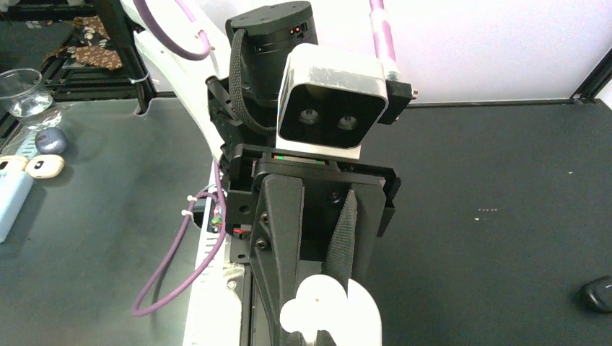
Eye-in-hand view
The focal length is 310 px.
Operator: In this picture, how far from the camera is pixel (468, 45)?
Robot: 63.1 centimeters.
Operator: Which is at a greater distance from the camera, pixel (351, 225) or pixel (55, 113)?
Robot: Pixel (55, 113).
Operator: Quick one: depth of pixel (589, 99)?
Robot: 71.0 centimeters.
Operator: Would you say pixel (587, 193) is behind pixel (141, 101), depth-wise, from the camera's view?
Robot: No.
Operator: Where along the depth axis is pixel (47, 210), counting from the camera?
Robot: 50.1 centimeters.
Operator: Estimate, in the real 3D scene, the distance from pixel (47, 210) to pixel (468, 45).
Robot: 82.6 centimeters.
